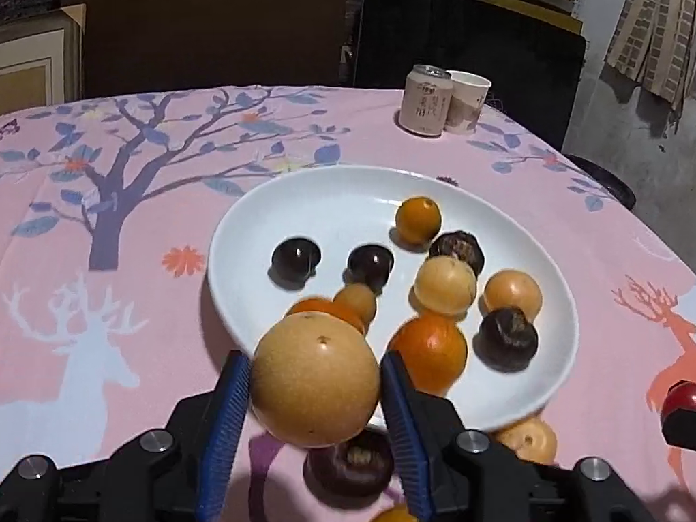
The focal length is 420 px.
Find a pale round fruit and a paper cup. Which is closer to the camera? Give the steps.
Pale round fruit: pixel (313, 369), depth ~ 10.7 cm
Paper cup: pixel (472, 88), depth ~ 52.0 cm
Depths: 10.7 < 52.0
Closer: pale round fruit
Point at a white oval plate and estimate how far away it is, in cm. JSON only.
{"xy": [339, 206], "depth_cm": 35.2}
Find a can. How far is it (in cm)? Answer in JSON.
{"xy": [427, 98], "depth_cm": 51.0}
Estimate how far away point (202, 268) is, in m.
0.29
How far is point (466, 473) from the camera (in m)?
0.07
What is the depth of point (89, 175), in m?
0.37
